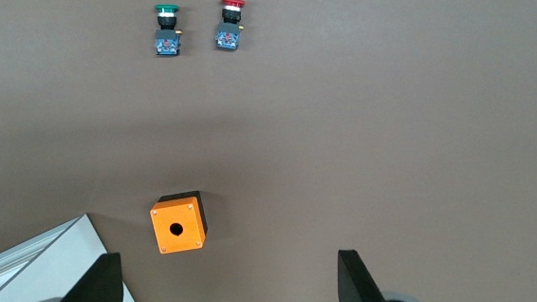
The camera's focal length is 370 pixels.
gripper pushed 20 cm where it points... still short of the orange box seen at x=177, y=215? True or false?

true

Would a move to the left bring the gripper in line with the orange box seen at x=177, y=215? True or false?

true

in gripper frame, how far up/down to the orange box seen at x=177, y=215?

down 13.5 cm

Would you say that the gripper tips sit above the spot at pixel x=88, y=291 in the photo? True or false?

true

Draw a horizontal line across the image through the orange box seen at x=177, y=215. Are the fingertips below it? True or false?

true

